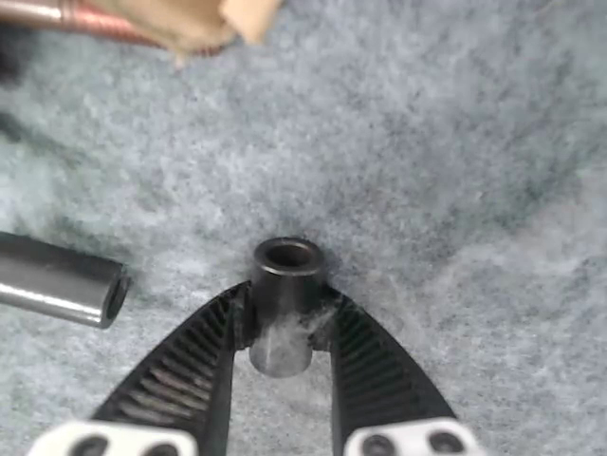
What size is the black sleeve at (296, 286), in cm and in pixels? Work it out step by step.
Physical size ≈ 3.7 cm
Opposite edges: (290, 375), (300, 237)
Apparent size = sqrt((300 - 290)^2 + (375 - 237)^2) = 138 px
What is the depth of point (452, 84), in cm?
9.4
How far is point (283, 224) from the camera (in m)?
0.112
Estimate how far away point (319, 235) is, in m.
0.113
